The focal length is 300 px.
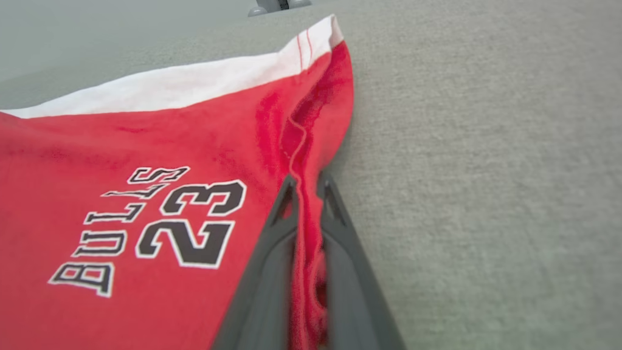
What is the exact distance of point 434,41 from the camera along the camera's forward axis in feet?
0.528

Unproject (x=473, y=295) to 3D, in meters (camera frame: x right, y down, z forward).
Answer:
(0.048, 0.036, 0.088)

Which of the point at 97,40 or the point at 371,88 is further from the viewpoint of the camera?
the point at 97,40

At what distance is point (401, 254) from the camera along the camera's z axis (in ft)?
0.327

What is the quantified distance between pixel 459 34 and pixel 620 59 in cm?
7.3

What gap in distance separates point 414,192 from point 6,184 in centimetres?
19.2

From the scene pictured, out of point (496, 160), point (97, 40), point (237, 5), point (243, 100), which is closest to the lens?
point (496, 160)

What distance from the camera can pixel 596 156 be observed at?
10.3 centimetres

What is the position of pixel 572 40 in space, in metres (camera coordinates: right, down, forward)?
(0.130, -0.067, 0.140)

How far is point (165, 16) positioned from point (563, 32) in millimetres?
591

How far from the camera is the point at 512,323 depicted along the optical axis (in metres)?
0.082

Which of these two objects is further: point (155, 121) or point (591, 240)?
point (155, 121)

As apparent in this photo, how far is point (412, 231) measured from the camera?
0.338 feet

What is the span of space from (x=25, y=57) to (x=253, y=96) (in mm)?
769

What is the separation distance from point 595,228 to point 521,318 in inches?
1.55

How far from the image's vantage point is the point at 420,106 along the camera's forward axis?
0.135 m

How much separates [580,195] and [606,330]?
42 mm

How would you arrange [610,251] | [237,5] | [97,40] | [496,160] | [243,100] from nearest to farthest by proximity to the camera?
[610,251] < [496,160] < [243,100] < [237,5] < [97,40]

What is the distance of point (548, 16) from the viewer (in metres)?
0.156

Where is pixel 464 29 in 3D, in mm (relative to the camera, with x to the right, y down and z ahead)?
(87, -82, 163)

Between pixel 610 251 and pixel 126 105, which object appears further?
pixel 126 105

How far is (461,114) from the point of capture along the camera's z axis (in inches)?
4.99

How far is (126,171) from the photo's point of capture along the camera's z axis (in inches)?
5.32
